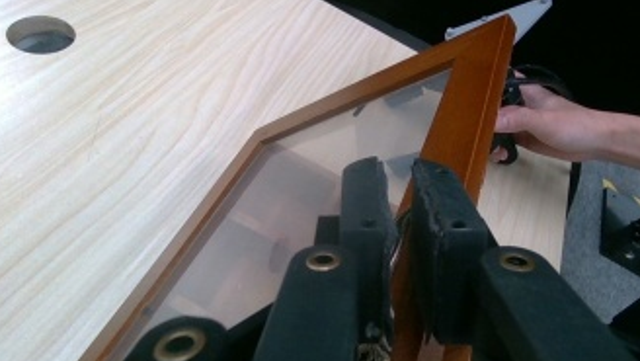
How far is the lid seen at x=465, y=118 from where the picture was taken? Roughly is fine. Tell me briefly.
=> Looks like 0.15 metres.
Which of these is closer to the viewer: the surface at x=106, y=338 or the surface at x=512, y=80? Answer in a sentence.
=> The nearer one is the surface at x=106, y=338.
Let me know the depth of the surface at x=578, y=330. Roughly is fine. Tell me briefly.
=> Roughly 0.05 metres.
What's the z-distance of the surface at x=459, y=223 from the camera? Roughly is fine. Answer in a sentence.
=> It's roughly 0.08 metres from the lens.
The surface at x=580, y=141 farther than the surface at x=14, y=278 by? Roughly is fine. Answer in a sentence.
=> Depth difference is 0.08 metres.
